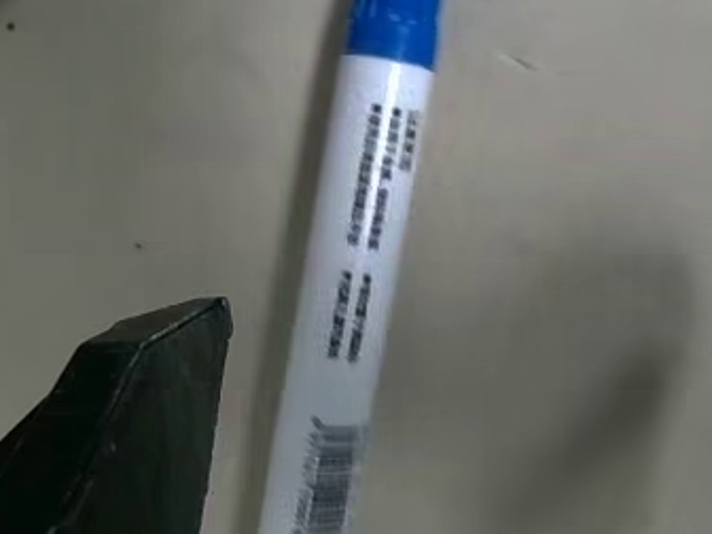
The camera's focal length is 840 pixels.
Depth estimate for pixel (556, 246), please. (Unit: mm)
122 millimeters
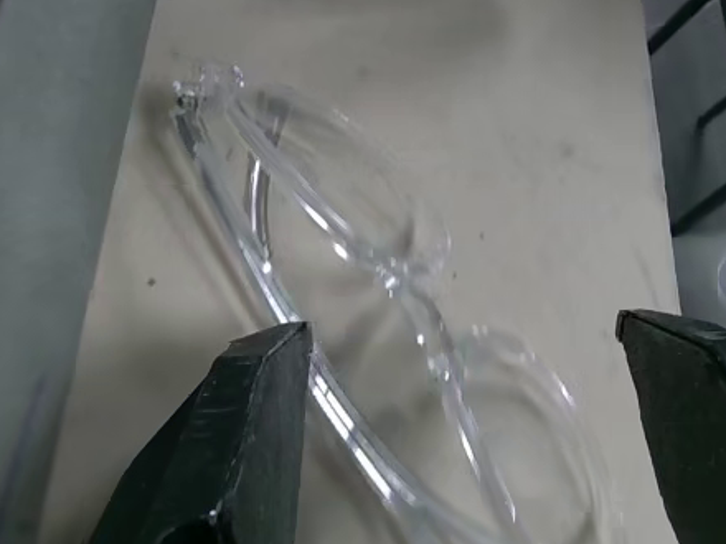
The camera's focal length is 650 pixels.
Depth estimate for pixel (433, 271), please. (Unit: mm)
141 millimeters
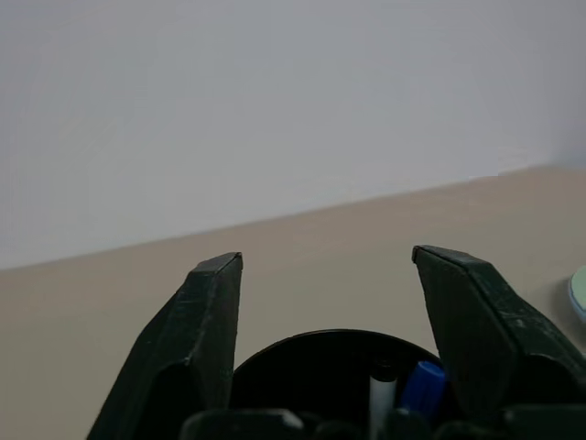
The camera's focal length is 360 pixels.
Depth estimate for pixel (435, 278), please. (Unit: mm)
91 millimeters
